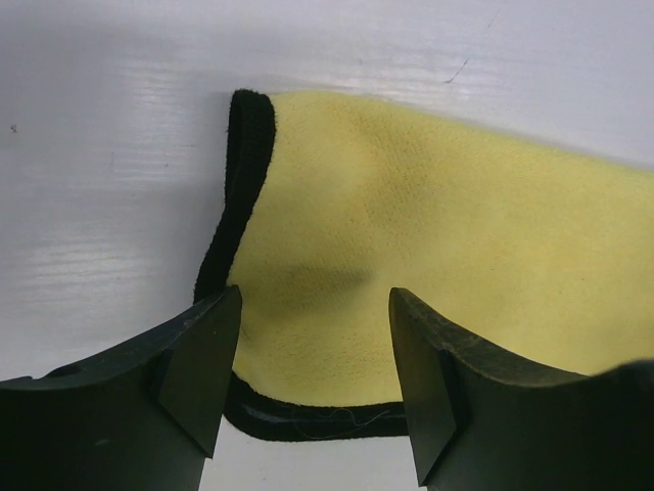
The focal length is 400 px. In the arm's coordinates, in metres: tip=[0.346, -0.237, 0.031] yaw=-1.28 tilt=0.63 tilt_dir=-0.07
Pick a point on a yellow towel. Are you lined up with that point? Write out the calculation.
Yellow towel: pixel (523, 237)
Spot straight below the gripper: (308, 284)
Offset right in the image ≈ 0.101 m
Offset up in the image ≈ 0.010 m
Image right, in the arm's axes = (cos(yaw), sin(yaw)) = (cos(-1.28), sin(-1.28)) = (0.287, -0.958)
Image up, in the arm's axes = (-sin(yaw), cos(yaw)) = (0.958, 0.287)
Move = offset right × image right + offset up × image up = 0.101 × (0.287, -0.958) + 0.010 × (0.958, 0.287) = (0.039, -0.094) m
Goal = tip + move = (0.346, -0.237) + (0.039, -0.094) = (0.385, -0.331) m
Length of the move = √(0.039² + (-0.094)²) = 0.102 m
Lined up (within 0.02 m)? 0.102 ≥ 0.02, so no
